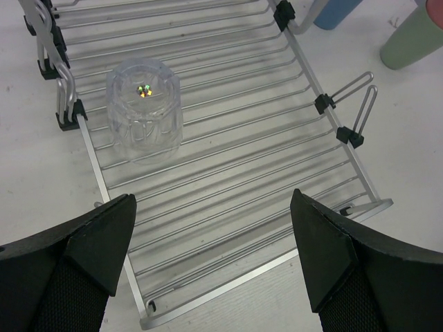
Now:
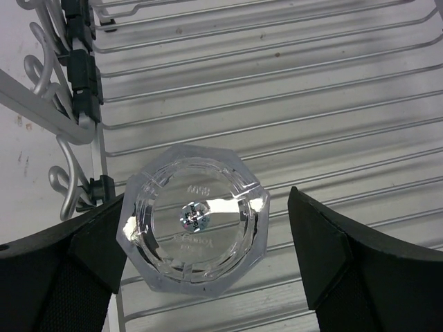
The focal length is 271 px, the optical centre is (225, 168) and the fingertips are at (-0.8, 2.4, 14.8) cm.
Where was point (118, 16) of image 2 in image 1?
[62, 5]
